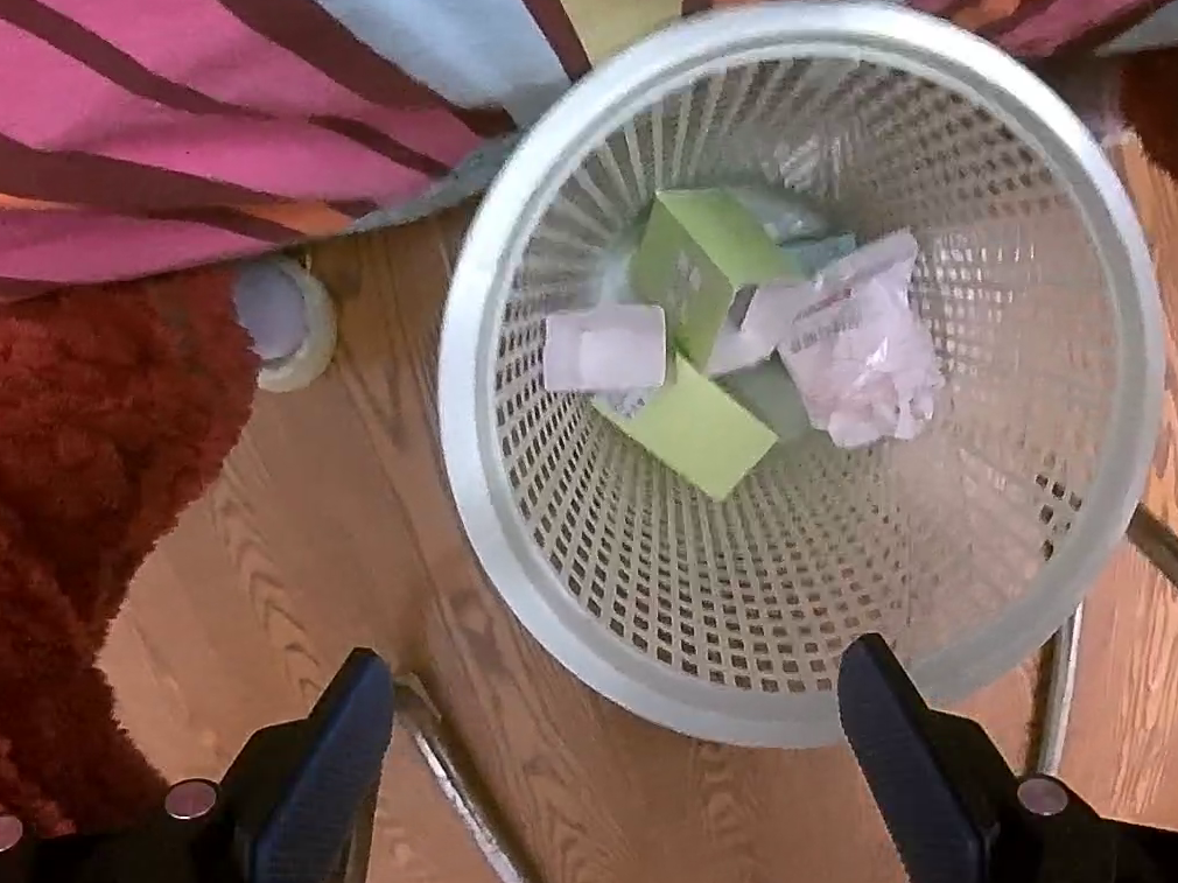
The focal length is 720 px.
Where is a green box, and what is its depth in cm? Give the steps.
Location: (688, 424)
Edge pixels: (655, 456), (715, 385)
Span in pixels = √((715 − 655)² + (456 − 385)²) = 93 px
Physical span ≈ 4.7 cm
Distance from the camera = focal length × physical span / span in pixels = 720 × 4.7 / 93 = 36.4 cm
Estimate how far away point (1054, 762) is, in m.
0.515
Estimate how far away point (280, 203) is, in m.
0.201
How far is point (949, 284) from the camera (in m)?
0.311
